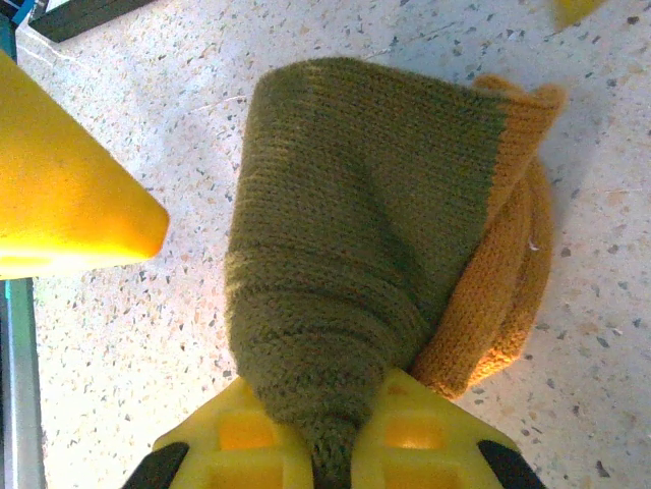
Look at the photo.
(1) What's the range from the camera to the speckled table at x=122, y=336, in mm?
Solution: In this image, the depth of the speckled table at x=122, y=336 is roughly 175 mm.
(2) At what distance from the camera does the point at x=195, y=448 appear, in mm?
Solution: The point at x=195, y=448 lies at roughly 61 mm from the camera.
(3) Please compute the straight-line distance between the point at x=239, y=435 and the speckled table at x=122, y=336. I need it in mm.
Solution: Straight-line distance, the point at x=239, y=435 to the speckled table at x=122, y=336: 133 mm.
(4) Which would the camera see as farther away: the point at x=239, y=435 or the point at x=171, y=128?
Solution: Comparing how far the point at x=239, y=435 and the point at x=171, y=128 are from the camera, the farther is the point at x=171, y=128.
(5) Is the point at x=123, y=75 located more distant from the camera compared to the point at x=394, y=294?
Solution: Yep.
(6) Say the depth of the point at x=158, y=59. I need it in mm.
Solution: The distance between the lens and the point at x=158, y=59 is 216 mm.
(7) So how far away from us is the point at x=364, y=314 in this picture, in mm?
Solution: Looking through the camera, the point at x=364, y=314 is about 81 mm away.
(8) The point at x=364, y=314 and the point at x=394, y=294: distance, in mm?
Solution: The distance separating the point at x=364, y=314 and the point at x=394, y=294 is roughly 10 mm.
